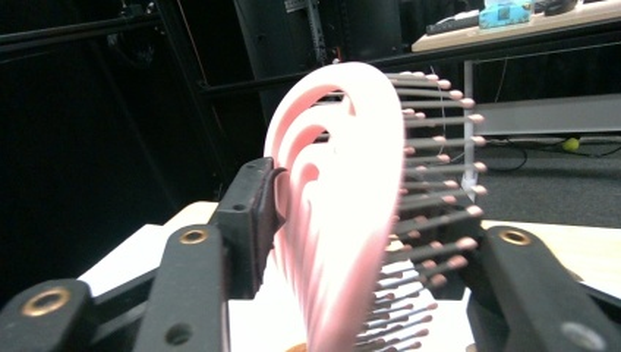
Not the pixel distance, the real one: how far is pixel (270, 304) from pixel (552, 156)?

1888 mm.

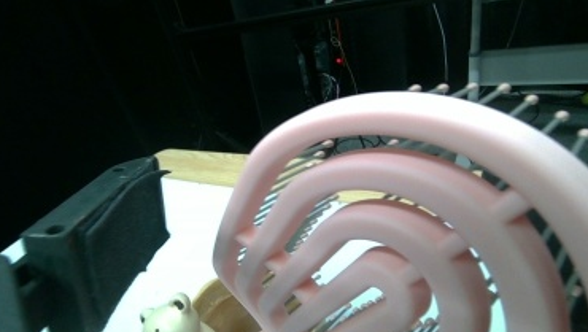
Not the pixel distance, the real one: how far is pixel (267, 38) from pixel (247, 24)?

297 mm.

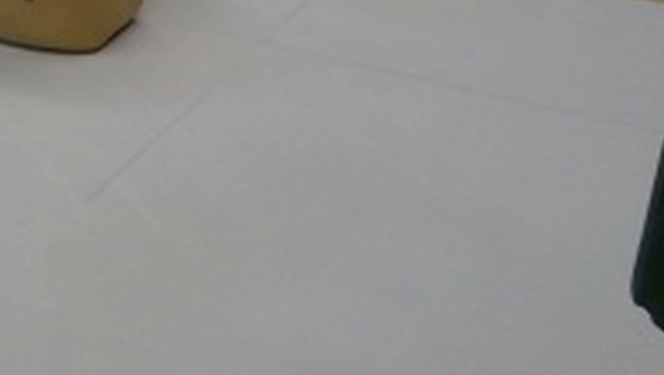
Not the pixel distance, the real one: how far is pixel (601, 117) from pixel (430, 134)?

72 mm.

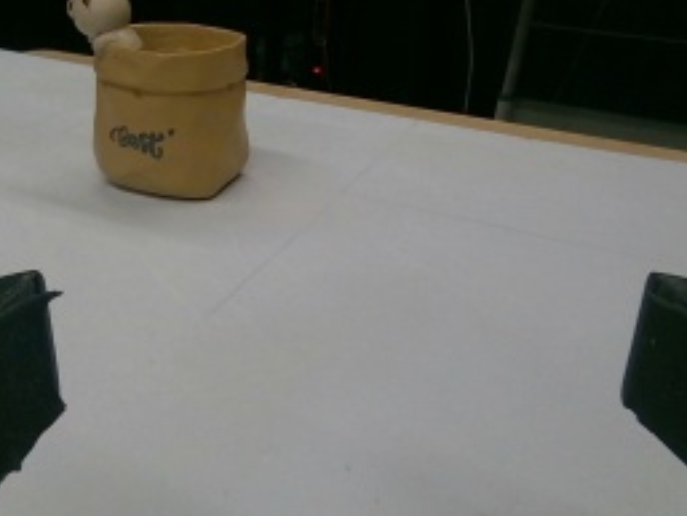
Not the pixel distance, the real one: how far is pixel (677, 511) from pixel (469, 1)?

1697 mm.

